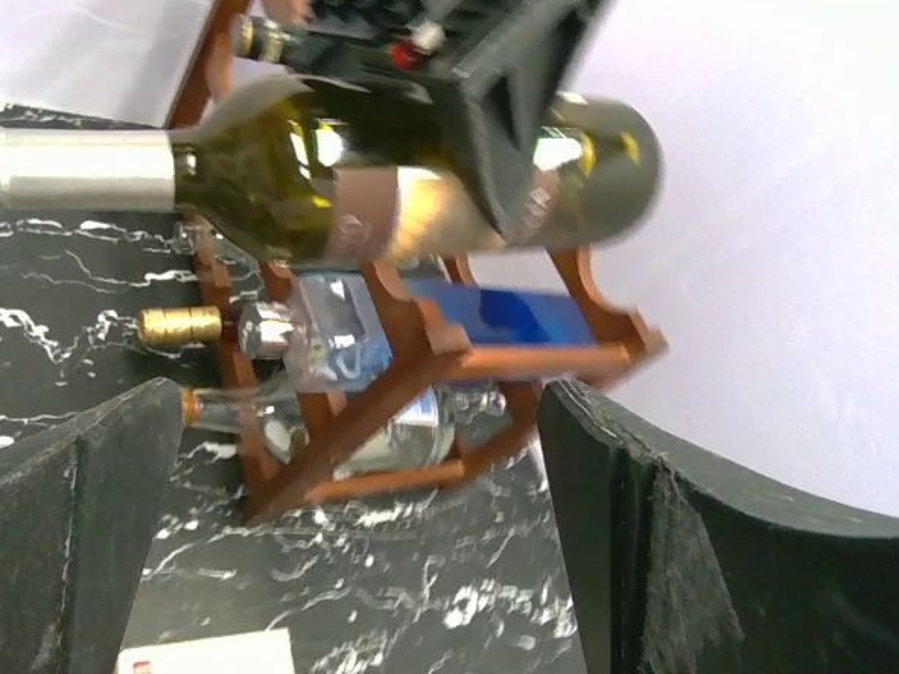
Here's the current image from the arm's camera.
Tell me: right or left, which direction moves the gripper toward the rack at (437, 358)?
Answer: right
With the gripper held still, toward which side of the image should the bottle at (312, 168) be moved to come in line with it?
Answer: right
The bottle remains still. In the picture, must the rack at (437, 358) travel down or up to get to it?
Answer: up
Toward the bottle: does the rack at (437, 358) go closer to the camera or farther from the camera?
Answer: closer
